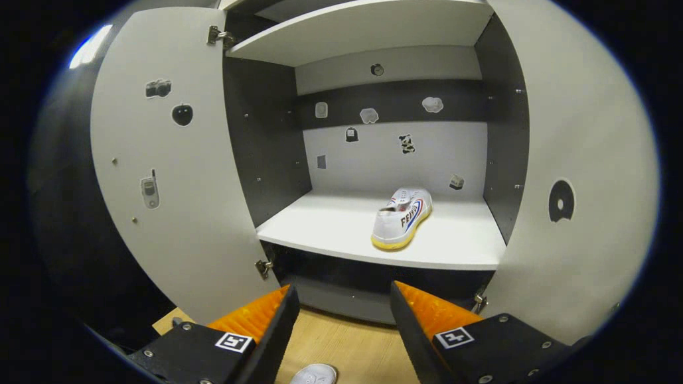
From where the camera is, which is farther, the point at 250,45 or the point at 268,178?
the point at 268,178

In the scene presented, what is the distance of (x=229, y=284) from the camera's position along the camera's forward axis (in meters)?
0.37

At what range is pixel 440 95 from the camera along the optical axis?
0.44m

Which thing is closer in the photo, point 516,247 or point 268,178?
point 516,247

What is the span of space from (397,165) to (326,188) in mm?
249

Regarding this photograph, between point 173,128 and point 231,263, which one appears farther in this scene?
point 231,263

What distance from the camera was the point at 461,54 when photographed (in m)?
0.36

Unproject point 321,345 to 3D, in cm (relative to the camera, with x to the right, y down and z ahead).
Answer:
(-5.7, 51.2, 46.2)

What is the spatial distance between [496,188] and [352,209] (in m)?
0.35

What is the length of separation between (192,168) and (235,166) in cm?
10.4

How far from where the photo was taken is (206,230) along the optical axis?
1.072 ft

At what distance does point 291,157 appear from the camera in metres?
0.58

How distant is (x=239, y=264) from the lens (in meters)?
0.41

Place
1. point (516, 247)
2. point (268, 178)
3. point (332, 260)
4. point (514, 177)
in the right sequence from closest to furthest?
point (516, 247), point (514, 177), point (268, 178), point (332, 260)

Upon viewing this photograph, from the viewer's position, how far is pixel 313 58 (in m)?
0.47

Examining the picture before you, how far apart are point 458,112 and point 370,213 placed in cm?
36.4

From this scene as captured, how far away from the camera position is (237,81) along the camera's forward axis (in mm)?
353

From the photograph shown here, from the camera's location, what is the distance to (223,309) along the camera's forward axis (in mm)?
347

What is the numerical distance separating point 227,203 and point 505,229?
0.54m

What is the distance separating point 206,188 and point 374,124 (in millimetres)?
440

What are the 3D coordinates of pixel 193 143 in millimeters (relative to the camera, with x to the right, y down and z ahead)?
(-253, -93, 289)

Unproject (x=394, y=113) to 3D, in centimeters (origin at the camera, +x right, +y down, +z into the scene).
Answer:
(13.9, -23.1, 50.6)

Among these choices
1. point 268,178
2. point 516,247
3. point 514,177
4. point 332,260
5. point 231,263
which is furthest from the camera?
point 332,260
